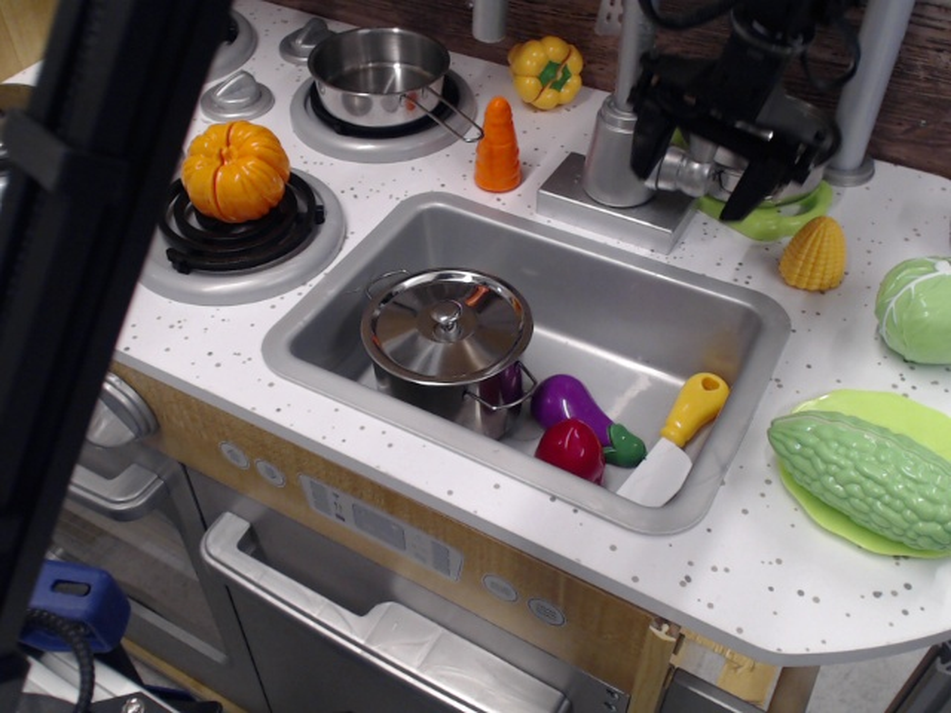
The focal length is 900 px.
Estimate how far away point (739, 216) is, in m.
0.491
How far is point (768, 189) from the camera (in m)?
0.467
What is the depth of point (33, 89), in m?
0.164
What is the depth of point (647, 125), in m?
0.477
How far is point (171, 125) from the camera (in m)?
0.168
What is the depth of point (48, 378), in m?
0.173
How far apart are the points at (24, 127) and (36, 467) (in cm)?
6.6
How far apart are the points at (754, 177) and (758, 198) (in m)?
0.013
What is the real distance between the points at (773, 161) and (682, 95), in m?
0.062
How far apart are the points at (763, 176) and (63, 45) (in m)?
0.377
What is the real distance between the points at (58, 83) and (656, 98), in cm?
36.1
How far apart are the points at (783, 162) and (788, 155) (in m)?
0.006
